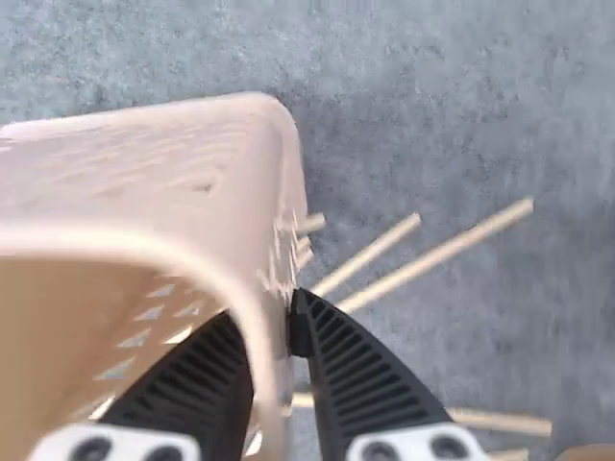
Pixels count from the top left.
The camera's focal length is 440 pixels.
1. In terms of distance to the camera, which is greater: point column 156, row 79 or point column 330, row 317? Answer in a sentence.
Of the two, point column 156, row 79 and point column 330, row 317, the farther is point column 156, row 79.
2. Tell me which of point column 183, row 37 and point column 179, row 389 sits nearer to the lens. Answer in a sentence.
Of point column 183, row 37 and point column 179, row 389, the shallower in depth is point column 179, row 389.
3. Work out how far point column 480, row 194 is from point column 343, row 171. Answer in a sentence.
Point column 480, row 194 and point column 343, row 171 sit about 0.074 m from each other.
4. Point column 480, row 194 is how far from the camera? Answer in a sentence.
In this image, the depth of point column 480, row 194 is roughly 0.234 m.
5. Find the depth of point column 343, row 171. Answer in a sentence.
Measured from the camera, point column 343, row 171 is 0.234 m away.
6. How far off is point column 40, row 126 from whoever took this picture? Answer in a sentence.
Along the camera's viewing axis, point column 40, row 126 is 0.234 m out.
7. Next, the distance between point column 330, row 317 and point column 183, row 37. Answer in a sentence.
The actual distance between point column 330, row 317 and point column 183, row 37 is close to 0.188 m.
